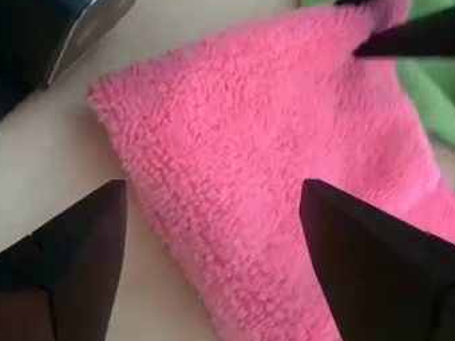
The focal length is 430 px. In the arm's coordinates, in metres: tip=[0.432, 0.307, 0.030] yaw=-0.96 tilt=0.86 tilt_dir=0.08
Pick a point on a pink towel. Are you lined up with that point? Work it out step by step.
Pink towel: pixel (253, 112)
Going straight down, the gripper lands at: (169, 209)
Error right in the picture ≈ 0.030 m
Error up in the picture ≈ 0.035 m
Picture right, in the arm's axes = (cos(yaw), sin(yaw)) = (cos(-0.96), sin(-0.96)) = (0.574, -0.819)
Picture up, in the arm's axes = (-sin(yaw), cos(yaw)) = (0.819, 0.574)
Move = error right × picture right + error up × picture up = 0.030 × (0.574, -0.819) + 0.035 × (0.819, 0.574) = (0.046, -0.004) m
New position = tip + move = (0.432, 0.307) + (0.046, -0.004) = (0.478, 0.303) m
Distance to move = √(0.046² + (-0.004)²) = 0.046 m
Lined up (within 0.02 m)? 0.046 ≥ 0.02, so no
